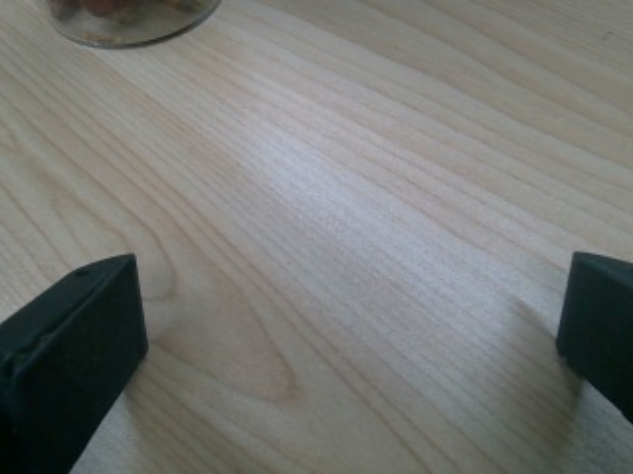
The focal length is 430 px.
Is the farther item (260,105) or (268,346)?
(260,105)

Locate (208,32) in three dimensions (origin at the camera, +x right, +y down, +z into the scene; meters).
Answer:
(-0.036, -0.068, 0.142)

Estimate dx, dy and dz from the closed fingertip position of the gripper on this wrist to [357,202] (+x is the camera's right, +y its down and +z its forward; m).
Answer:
(0.004, -0.018, 0.000)

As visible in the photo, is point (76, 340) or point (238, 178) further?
point (238, 178)

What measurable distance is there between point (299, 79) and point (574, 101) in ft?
0.274

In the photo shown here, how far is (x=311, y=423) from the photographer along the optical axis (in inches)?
3.49

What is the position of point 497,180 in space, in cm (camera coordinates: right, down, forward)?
(4.9, -1.5, 11.7)

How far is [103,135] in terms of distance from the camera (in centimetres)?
12.1

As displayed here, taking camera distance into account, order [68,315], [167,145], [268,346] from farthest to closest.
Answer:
[167,145], [268,346], [68,315]

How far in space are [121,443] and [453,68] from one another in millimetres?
136

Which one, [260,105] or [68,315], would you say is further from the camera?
[260,105]

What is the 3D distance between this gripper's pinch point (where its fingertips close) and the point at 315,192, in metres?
0.022

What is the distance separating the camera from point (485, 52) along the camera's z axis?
139 mm

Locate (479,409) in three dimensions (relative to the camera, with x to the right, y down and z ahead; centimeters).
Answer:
(3.4, 3.6, 9.0)

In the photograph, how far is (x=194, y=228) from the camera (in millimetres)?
108

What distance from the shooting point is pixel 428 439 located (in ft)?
0.288

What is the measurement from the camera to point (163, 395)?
0.090 meters

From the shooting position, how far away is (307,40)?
0.141 m

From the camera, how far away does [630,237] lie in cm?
11.0

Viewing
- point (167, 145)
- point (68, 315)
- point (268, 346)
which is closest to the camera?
point (68, 315)

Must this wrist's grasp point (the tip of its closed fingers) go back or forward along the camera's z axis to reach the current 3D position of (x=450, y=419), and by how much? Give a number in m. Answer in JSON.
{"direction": "back", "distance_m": 0.023}

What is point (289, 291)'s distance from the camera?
10.2 cm

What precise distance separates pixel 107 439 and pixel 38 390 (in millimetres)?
39

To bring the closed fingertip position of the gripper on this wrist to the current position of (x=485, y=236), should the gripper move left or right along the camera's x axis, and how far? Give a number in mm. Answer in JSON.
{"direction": "right", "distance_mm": 36}

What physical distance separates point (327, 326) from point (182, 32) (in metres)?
0.109

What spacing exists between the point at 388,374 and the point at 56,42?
0.146 m

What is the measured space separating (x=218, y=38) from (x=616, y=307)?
132 millimetres
